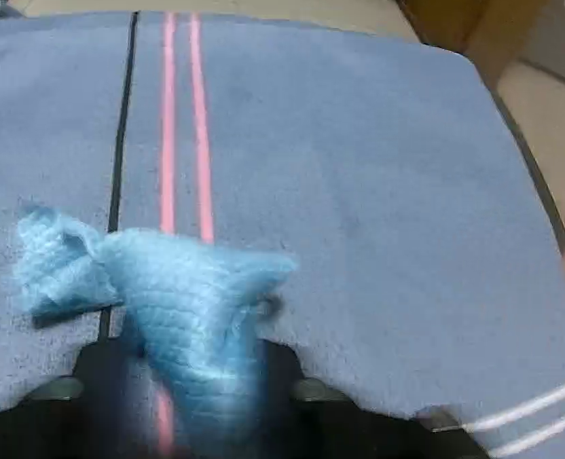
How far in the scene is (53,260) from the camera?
124 millimetres

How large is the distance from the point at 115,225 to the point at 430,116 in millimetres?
173

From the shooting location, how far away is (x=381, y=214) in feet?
0.564

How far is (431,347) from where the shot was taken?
144 millimetres

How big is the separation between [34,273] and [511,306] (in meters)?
0.189

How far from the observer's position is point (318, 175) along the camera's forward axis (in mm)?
176

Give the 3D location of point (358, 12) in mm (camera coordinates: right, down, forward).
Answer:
(271, -672, 1189)

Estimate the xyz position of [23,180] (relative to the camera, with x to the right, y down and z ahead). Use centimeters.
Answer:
(-10.3, -1.9, 14.3)

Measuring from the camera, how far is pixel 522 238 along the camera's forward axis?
0.185 meters

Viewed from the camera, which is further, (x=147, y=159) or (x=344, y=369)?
(x=147, y=159)

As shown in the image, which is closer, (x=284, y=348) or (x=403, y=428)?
(x=403, y=428)

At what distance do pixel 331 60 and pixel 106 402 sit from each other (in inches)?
8.24

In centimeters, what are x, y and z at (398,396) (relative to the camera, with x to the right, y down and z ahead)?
(4.2, 5.6, 13.2)

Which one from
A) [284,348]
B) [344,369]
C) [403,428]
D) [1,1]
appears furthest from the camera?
[1,1]

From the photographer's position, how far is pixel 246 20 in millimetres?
228

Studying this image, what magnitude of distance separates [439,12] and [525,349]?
124.6cm

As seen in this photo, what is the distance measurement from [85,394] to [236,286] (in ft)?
0.171

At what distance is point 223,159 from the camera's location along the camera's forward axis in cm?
16.9

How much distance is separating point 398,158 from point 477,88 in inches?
4.52

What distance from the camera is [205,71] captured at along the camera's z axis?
19.7 centimetres

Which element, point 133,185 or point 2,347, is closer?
point 2,347

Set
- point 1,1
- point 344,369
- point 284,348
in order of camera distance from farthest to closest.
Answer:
point 1,1 → point 344,369 → point 284,348

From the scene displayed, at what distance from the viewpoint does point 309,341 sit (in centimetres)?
13.6
